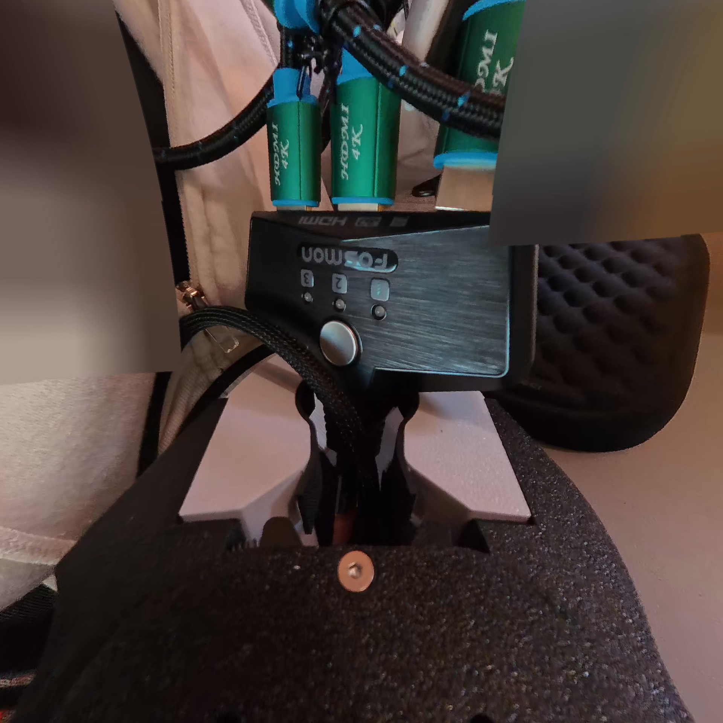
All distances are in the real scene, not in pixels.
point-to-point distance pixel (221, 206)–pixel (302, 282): 8 cm
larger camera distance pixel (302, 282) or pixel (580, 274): pixel (580, 274)
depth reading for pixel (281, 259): 9 cm
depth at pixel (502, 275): 6 cm
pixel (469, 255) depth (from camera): 7 cm
